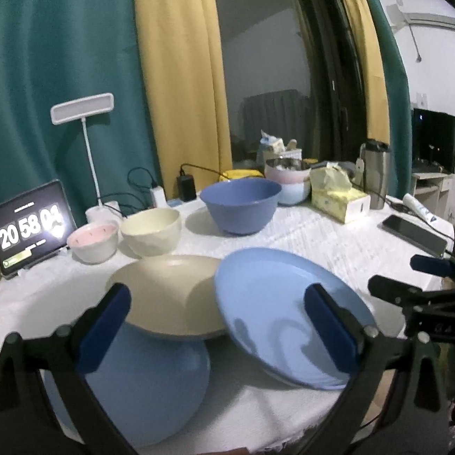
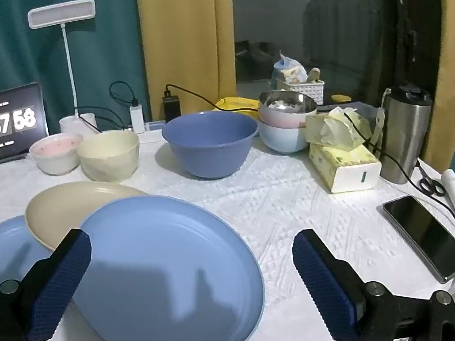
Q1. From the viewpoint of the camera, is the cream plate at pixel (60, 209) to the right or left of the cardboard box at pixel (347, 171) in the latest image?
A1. left

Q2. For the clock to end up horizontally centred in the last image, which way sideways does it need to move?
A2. right

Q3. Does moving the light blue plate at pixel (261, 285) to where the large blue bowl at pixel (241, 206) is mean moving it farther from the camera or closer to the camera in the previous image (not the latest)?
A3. farther

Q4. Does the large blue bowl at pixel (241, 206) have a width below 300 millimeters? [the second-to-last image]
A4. Yes

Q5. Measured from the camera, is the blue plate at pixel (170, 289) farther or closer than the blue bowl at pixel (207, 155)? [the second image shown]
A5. closer

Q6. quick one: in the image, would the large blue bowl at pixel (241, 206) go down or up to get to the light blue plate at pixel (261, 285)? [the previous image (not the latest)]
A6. down

